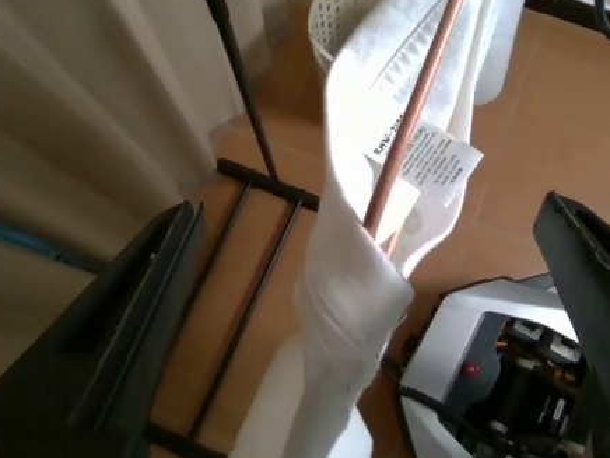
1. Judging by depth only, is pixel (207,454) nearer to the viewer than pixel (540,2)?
yep
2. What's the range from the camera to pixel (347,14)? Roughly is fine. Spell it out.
one hundred forty-one centimetres
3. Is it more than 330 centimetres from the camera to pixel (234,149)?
nope
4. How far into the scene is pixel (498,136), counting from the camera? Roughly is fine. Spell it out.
one hundred forty-one centimetres
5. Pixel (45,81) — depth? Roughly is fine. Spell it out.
seventy-six centimetres
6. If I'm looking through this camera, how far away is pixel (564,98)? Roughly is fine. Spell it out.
one hundred forty-two centimetres
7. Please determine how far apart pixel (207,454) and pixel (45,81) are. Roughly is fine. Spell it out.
ninety-seven centimetres
